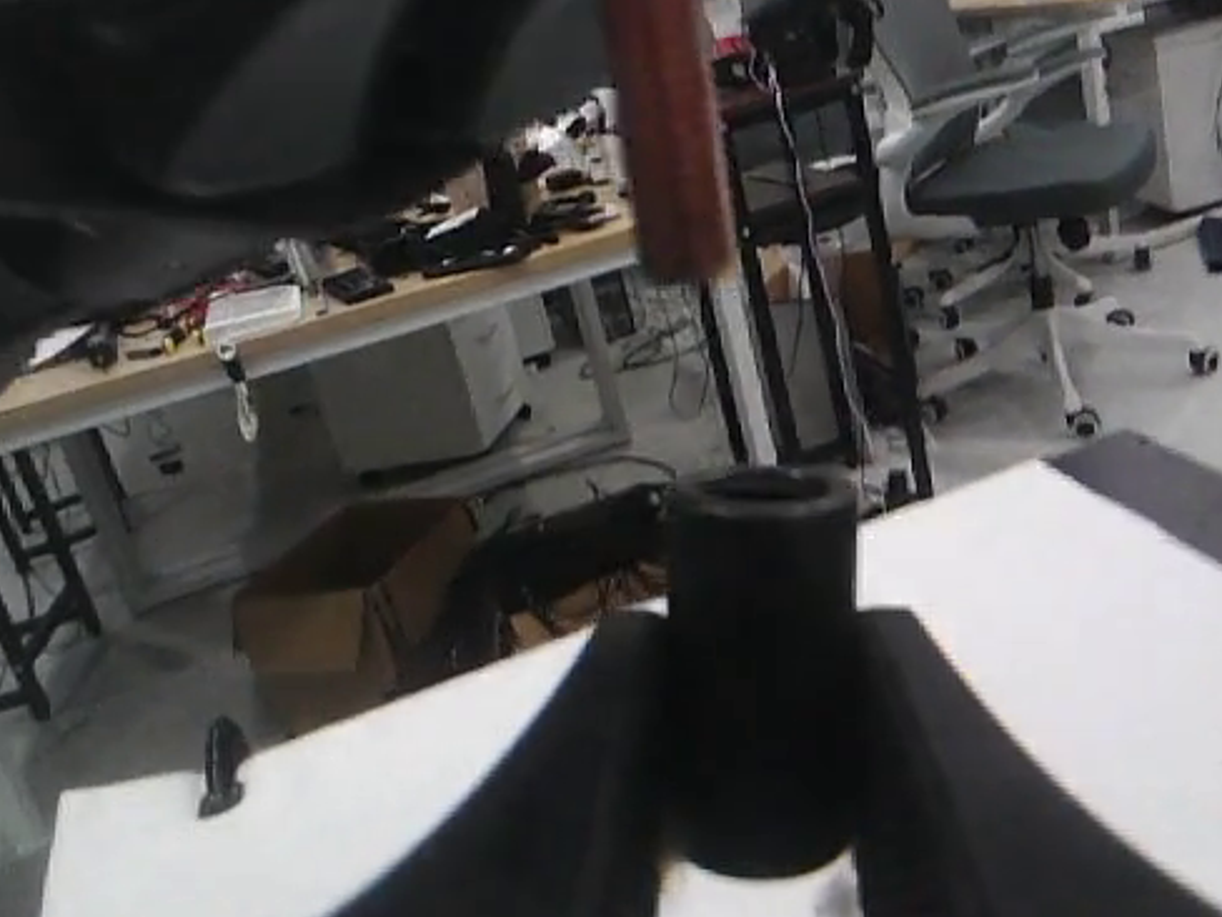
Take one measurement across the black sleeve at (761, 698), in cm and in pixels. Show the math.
Physical size ≈ 3.6 cm
Edges: (761, 467), (761, 878)
Size in pixels = 878 − 467 = 411 px
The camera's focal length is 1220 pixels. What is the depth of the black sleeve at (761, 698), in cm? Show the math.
Distance = focal length × physical size / size in pixels = 1220 × 3.6 / 411 = 10.7 cm
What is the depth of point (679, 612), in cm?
10.9
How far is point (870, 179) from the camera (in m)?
2.261
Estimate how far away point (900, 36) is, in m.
2.439
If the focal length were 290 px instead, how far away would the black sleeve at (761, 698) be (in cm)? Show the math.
Distance = focal length × physical size / size in pixels = 290 × 3.6 / 411 = 2.5 cm
